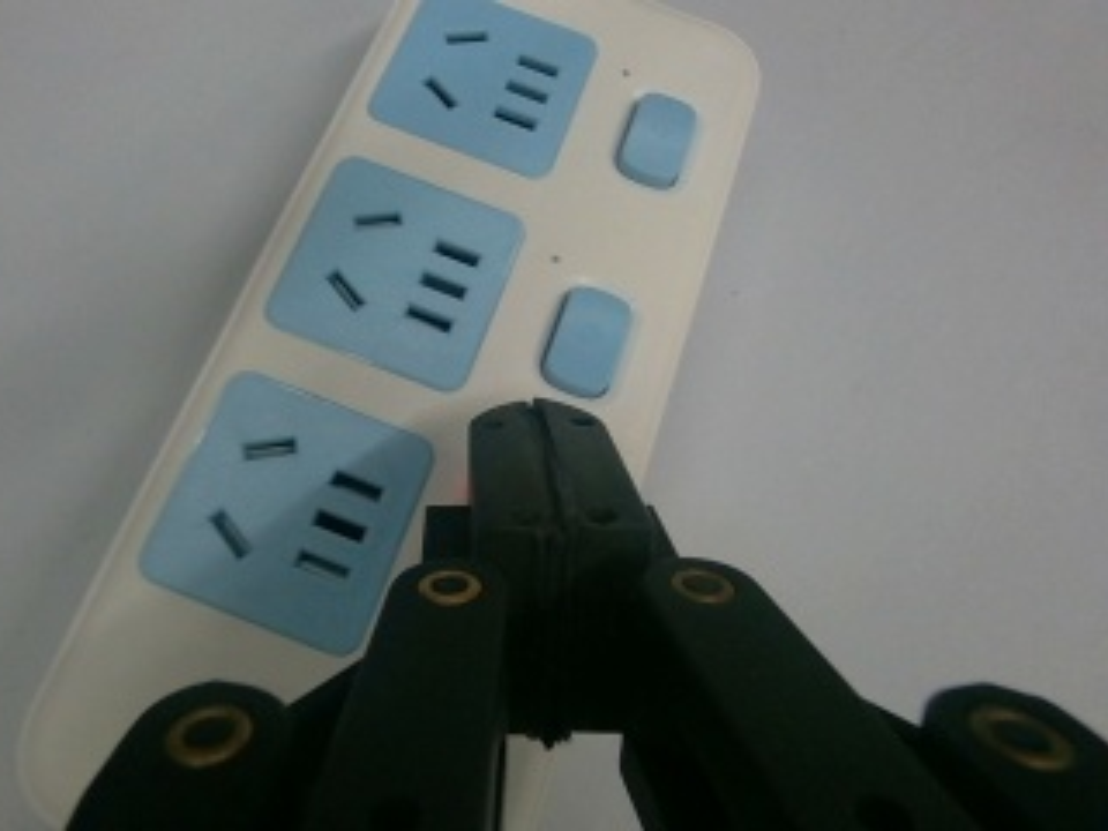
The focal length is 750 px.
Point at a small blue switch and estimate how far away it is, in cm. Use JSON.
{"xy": [597, 320], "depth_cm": 12.6}
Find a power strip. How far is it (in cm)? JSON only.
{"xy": [479, 275], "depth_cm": 12.6}
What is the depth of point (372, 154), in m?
0.130
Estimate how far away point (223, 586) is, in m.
0.108
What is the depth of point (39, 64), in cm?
16.5
